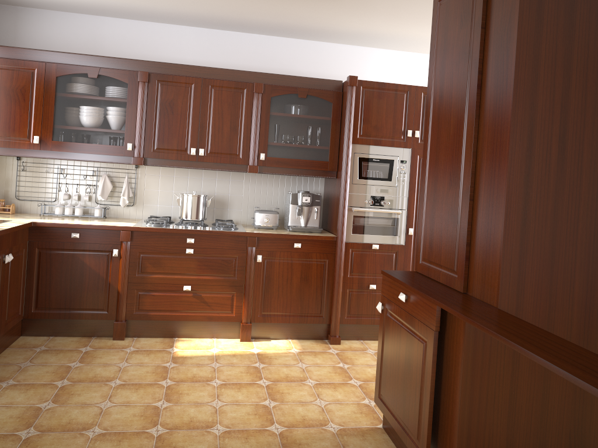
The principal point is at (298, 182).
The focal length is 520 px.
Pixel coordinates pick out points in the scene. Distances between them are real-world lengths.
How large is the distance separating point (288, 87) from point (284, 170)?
0.65 meters

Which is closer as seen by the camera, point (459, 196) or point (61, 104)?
point (459, 196)

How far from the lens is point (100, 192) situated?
4078 millimetres

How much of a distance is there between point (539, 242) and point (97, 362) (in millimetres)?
2667

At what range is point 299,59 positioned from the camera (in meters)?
4.48

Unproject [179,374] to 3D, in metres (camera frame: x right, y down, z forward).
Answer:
(-0.72, 1.16, 3.11)

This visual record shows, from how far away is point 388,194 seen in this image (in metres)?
4.04

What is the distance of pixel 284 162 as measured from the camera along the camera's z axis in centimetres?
400

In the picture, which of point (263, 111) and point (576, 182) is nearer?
point (576, 182)

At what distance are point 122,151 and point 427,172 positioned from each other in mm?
2299

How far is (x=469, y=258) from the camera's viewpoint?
2.14m

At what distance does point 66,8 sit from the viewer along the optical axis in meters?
4.05

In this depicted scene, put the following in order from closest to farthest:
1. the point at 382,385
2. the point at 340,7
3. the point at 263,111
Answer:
the point at 382,385 → the point at 340,7 → the point at 263,111

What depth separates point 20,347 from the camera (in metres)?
3.38

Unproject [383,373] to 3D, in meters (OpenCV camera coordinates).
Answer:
(0.41, 0.92, 2.49)

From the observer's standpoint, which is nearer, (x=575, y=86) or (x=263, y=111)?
(x=575, y=86)

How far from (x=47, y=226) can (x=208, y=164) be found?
1189 millimetres

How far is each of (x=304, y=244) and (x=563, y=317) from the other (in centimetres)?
219

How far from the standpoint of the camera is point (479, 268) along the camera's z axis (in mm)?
2059

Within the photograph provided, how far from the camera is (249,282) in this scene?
383cm

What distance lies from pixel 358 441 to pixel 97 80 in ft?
9.68

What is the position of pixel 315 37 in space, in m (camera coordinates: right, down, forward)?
(0.14, -1.24, 4.38)

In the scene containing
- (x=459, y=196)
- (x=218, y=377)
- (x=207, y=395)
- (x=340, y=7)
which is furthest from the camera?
(x=340, y=7)
